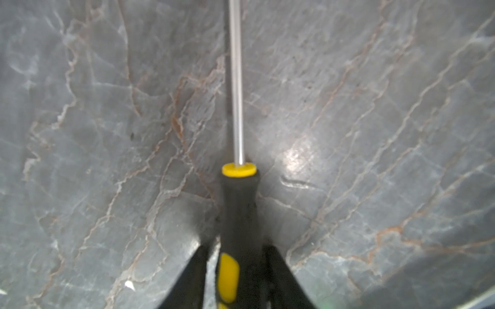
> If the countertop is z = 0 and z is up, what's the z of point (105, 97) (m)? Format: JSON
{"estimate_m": 0.000}
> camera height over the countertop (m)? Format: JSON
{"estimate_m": 0.077}
